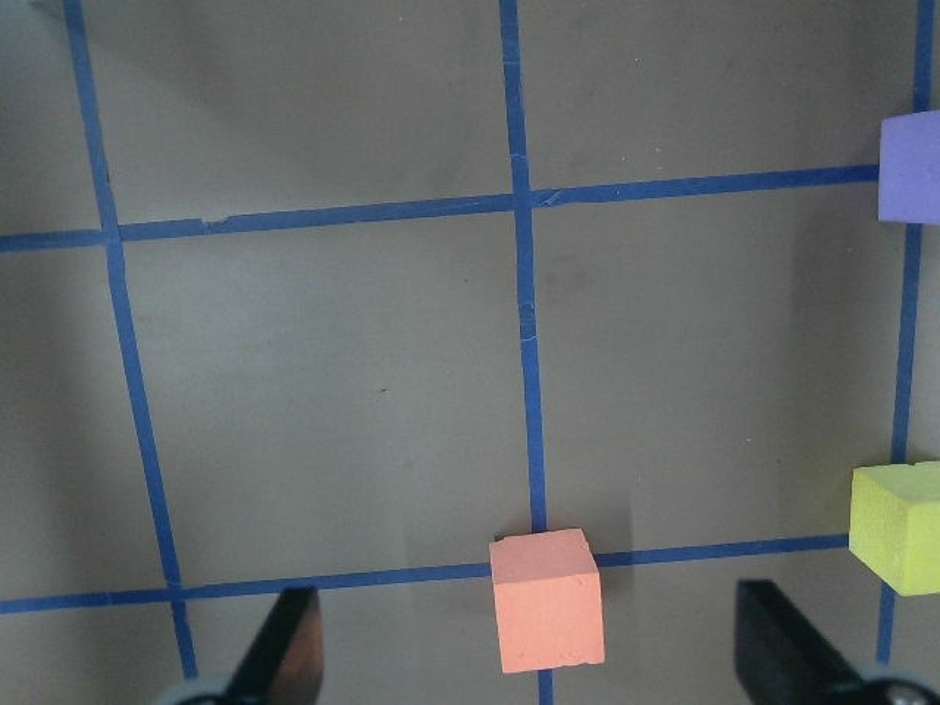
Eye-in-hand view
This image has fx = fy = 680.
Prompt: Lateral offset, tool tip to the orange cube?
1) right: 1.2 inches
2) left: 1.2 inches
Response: 1) right: 1.2 inches

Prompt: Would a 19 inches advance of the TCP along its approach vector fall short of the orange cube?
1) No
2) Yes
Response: 1) No

